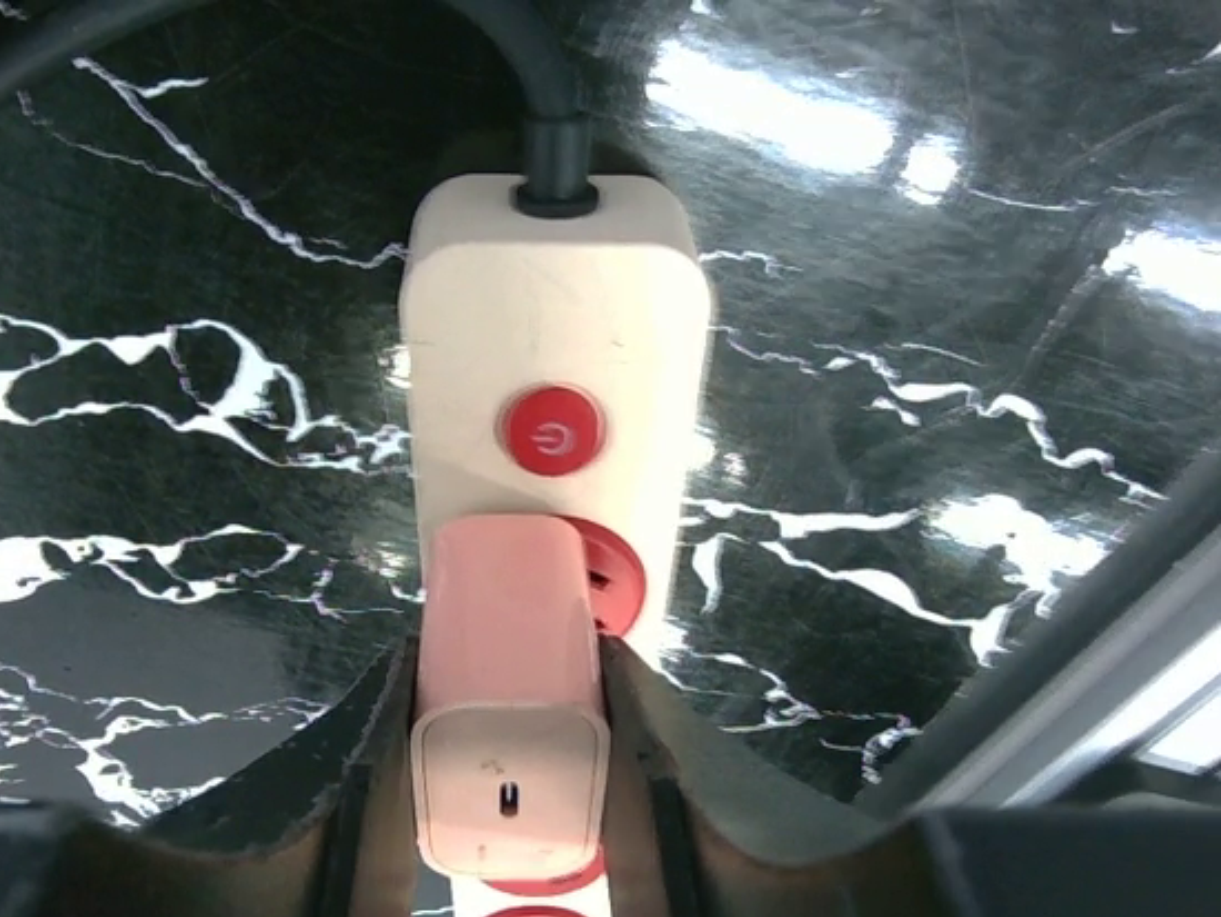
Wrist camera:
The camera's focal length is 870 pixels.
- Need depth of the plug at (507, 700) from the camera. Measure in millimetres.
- 120 millimetres
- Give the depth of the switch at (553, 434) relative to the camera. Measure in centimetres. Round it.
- 14 centimetres
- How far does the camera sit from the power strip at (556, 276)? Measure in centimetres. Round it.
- 12 centimetres
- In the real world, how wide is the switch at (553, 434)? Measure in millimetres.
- 16 millimetres
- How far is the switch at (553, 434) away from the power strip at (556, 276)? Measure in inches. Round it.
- 1 inch
